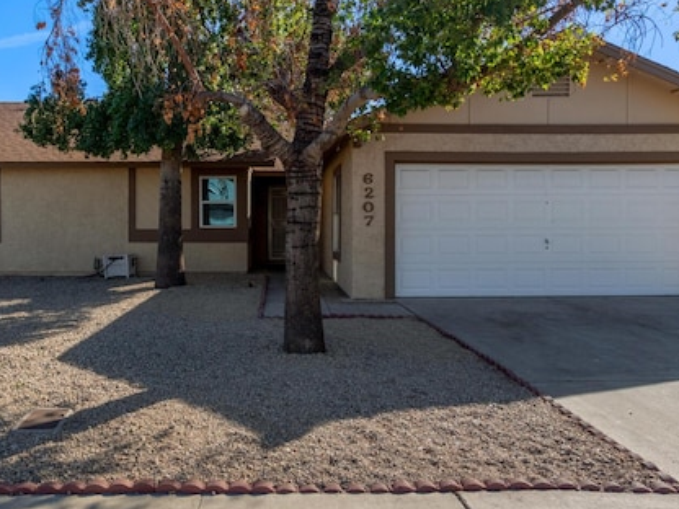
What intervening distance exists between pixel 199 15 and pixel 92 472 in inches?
247

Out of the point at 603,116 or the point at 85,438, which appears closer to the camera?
the point at 85,438

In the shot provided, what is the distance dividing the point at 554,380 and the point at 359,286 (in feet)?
16.8

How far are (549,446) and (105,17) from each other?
5.45 metres

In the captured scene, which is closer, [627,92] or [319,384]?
[319,384]

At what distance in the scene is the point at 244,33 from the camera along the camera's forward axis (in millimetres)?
7140

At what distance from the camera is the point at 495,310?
9833mm

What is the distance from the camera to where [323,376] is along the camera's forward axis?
599 centimetres

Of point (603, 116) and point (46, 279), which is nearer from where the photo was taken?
point (603, 116)

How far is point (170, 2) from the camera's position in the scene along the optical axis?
5.87m

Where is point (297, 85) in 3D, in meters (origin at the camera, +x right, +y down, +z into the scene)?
(-0.52, -2.08, 7.35)

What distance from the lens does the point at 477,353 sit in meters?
7.08

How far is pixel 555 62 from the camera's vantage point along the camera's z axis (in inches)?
250

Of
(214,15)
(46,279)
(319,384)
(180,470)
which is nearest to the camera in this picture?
(180,470)

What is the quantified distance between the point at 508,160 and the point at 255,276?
6.72m

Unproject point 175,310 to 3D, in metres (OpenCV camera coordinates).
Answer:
(-2.63, 0.90, 9.71)

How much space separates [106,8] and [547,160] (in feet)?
26.4

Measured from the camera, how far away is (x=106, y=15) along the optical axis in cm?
571

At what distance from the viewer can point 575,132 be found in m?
10.9

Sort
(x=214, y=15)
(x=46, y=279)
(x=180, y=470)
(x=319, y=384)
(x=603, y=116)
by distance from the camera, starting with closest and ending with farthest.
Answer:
1. (x=180, y=470)
2. (x=319, y=384)
3. (x=214, y=15)
4. (x=603, y=116)
5. (x=46, y=279)

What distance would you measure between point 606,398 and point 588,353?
1.72 meters

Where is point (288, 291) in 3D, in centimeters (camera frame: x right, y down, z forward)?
(-58, 40, 677)

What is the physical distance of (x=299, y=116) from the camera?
6507 mm
